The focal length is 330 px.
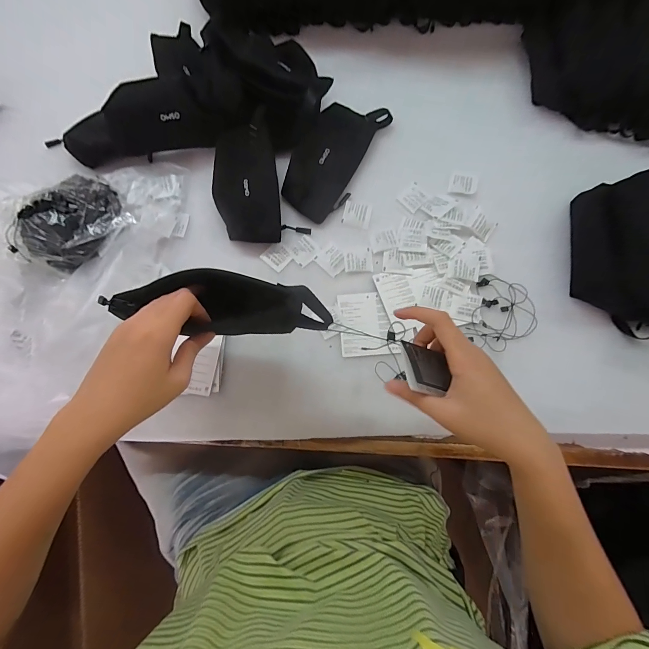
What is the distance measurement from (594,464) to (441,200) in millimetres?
396

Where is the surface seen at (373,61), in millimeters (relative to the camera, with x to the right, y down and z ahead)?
(85, -449, 559)

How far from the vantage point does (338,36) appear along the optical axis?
574 mm

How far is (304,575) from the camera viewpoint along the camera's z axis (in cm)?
30.2

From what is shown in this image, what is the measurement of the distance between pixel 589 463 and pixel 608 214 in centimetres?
32.2

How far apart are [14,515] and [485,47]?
852 mm

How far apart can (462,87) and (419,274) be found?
0.34m

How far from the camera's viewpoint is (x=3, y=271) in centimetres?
45.2

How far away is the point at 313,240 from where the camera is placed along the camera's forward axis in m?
0.49

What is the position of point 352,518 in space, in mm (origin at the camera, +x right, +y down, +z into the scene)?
(30, 213, 359)

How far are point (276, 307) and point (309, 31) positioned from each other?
1.856ft

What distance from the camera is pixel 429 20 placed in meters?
0.57

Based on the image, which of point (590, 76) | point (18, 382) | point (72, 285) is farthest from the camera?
point (590, 76)

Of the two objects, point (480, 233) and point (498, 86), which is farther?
point (498, 86)

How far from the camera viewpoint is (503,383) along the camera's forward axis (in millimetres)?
279

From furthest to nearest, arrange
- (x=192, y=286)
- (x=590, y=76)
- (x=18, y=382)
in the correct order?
(x=590, y=76) → (x=18, y=382) → (x=192, y=286)

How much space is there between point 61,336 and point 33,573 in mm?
231

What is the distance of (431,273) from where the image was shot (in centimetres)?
46.6

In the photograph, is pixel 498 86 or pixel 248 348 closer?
pixel 248 348

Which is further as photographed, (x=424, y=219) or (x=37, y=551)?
(x=424, y=219)

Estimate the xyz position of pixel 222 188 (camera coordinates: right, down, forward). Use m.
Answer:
(-0.155, -0.207, 0.498)

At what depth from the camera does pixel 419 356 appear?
0.29 metres

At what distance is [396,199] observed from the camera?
0.50 metres
